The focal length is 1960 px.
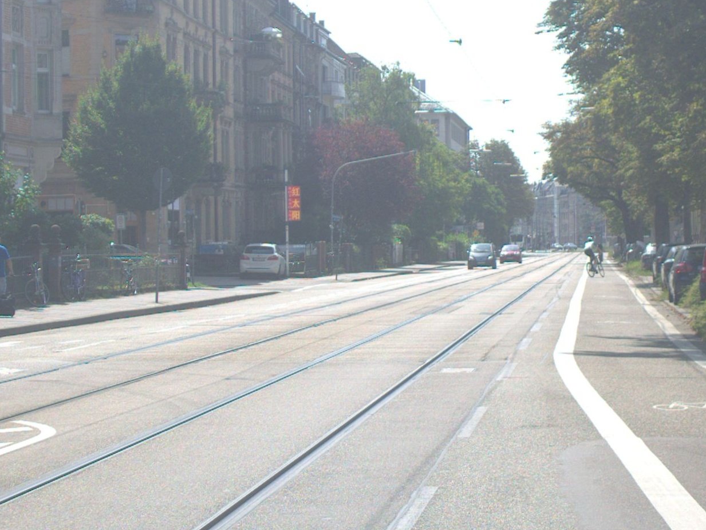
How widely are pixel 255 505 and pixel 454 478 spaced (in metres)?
1.64

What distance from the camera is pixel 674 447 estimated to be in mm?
14002

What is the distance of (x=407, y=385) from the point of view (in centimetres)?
2059

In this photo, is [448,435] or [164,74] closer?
[448,435]

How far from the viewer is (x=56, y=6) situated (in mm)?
67473

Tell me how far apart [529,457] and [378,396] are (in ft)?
18.3

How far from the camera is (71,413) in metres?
17.8

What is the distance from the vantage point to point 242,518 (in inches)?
432

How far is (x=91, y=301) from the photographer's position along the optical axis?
47.4 meters

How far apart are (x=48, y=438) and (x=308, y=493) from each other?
13.9ft

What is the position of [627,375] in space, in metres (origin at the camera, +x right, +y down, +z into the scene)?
(3.02, 1.21, 21.70)

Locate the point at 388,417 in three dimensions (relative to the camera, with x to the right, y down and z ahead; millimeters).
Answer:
(304, 1292, 16756)

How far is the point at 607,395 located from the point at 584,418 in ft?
8.87

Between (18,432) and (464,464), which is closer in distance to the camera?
(464,464)

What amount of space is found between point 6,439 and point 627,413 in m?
5.32

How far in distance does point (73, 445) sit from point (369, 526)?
491 centimetres

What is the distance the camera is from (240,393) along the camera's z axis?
65.4 feet

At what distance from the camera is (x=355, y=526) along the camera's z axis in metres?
10.4

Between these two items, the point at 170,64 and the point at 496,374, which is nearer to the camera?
the point at 496,374

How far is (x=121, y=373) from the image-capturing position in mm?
22921

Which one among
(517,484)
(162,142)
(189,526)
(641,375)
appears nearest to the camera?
(189,526)

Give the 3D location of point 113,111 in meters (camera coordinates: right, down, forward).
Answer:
(-8.76, -5.59, 71.51)

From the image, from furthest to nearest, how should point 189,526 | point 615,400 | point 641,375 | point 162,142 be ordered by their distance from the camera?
point 162,142 > point 641,375 > point 615,400 > point 189,526
